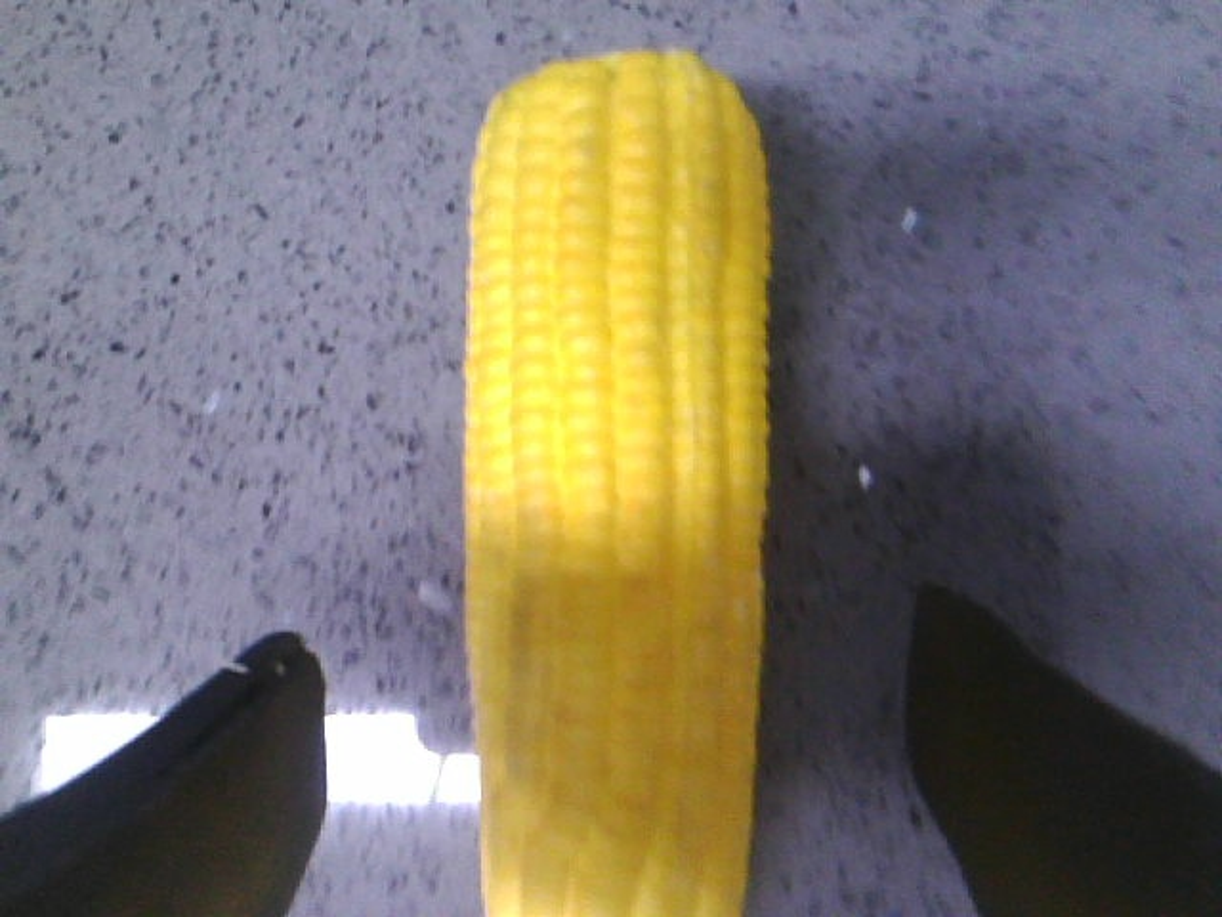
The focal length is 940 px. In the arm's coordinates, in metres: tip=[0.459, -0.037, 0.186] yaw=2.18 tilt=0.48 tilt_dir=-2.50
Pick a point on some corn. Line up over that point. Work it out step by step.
Corn: pixel (617, 419)
Going straight down, the gripper lands at: (630, 673)
Error right in the picture ~ -0.001 m
Error up in the picture ~ 0.037 m
Picture right, in the arm's axes = (cos(yaw), sin(yaw)) = (cos(2.18), sin(2.18)) = (-0.572, 0.820)
Picture up, in the arm's axes = (-sin(yaw), cos(yaw)) = (-0.820, -0.572)
Move = error right * picture right + error up * picture up = -0.001 * (-0.572, 0.820) + 0.037 * (-0.820, -0.572) = (-0.030, -0.022) m
Target = tip + move = (0.459, -0.037) + (-0.030, -0.022) = (0.429, -0.059) m
Length of the move = sqrt((-0.030)**2 + (-0.022)**2) = 0.037 m
Lined up to begin with (within 0.02 m)? 0.037 >= 0.02, so no
